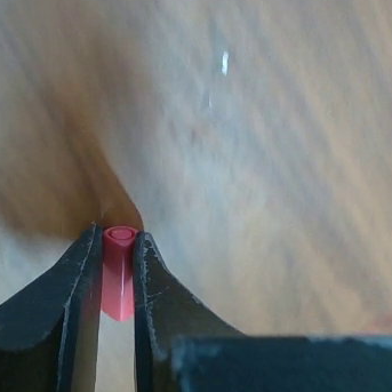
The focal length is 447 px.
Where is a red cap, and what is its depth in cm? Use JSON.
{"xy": [120, 286], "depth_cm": 14.8}
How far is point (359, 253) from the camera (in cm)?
16.9
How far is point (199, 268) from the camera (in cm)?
16.1
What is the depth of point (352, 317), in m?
0.18
